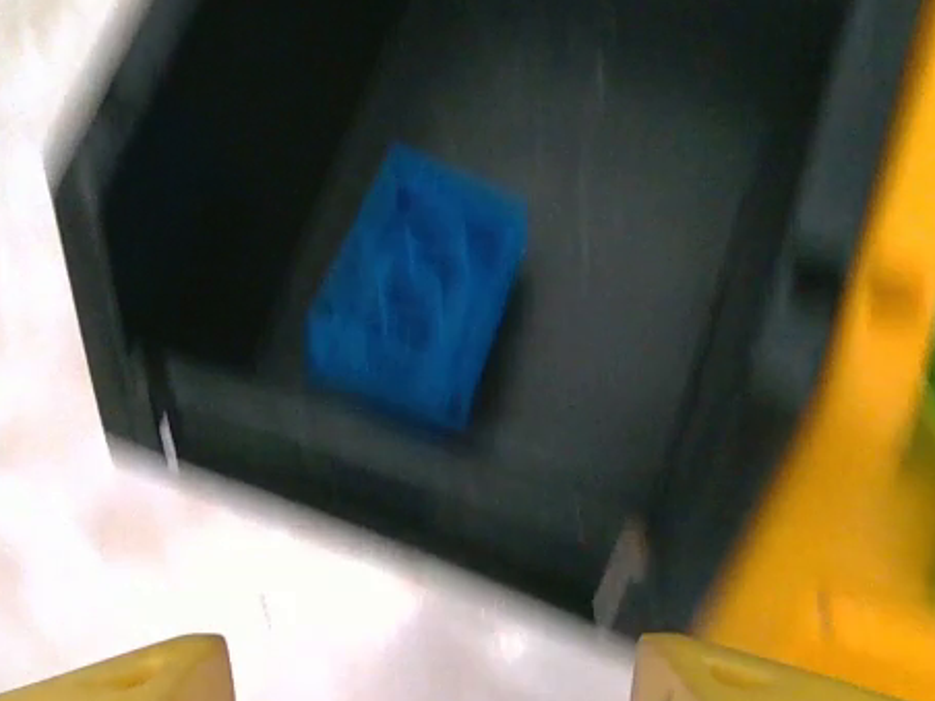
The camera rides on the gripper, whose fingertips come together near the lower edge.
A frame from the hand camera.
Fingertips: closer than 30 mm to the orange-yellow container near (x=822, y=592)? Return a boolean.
false
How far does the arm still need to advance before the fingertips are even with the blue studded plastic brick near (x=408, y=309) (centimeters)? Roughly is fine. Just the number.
9
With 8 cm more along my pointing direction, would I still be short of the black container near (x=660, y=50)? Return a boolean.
true
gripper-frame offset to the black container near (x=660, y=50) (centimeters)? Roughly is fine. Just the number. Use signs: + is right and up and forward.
(6, 6, 15)
